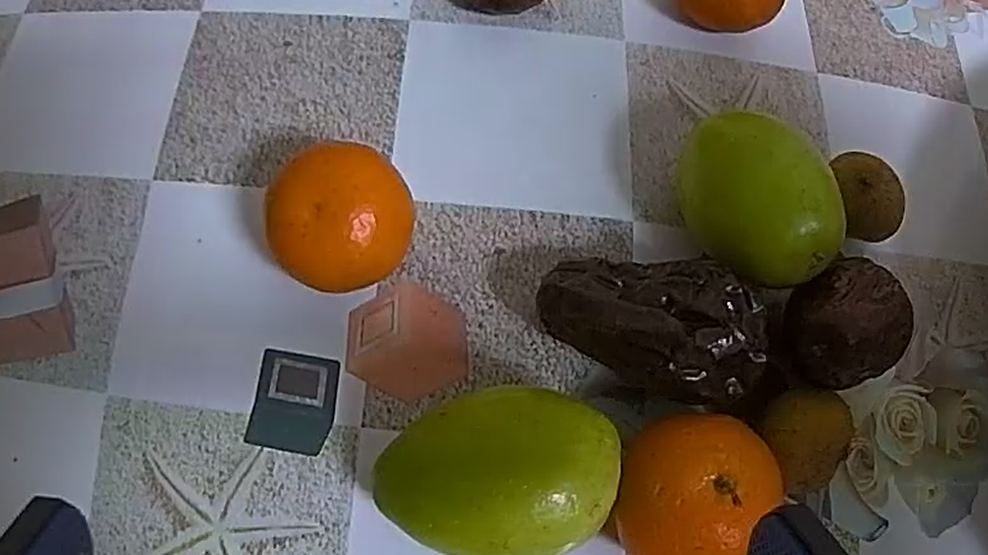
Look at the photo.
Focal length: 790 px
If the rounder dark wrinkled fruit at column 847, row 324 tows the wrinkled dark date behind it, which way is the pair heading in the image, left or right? right
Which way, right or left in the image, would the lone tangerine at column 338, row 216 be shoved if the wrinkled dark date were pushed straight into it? left
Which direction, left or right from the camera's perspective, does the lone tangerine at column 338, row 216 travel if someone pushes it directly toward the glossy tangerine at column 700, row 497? right
